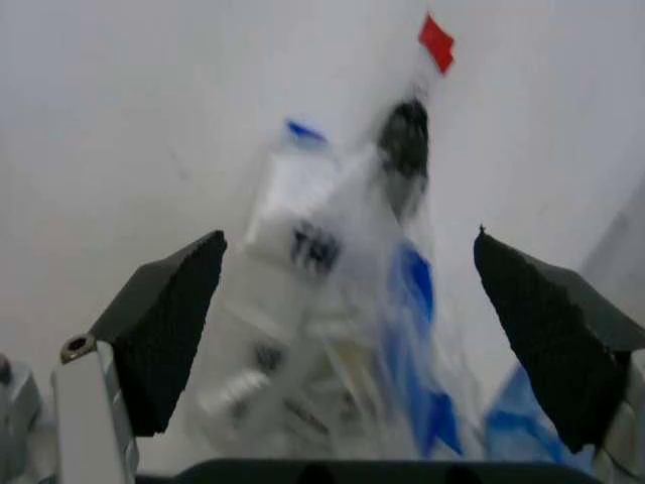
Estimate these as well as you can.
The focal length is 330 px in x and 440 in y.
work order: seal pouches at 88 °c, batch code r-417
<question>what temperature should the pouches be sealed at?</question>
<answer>the pouches should be sealed at 88 °c.</answer>
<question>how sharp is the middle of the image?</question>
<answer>quite blurry</answer>
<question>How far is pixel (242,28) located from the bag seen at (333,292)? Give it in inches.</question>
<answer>10.1</answer>
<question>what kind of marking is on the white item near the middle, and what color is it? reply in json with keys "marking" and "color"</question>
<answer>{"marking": "printed lettering", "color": "black"}</answer>
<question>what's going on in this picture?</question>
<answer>a gripper with two dark fingers is positioned over see-through plastic packaging with white and blue parts, lying on a pale surface.</answer>
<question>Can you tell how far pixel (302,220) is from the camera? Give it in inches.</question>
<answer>15.2</answer>
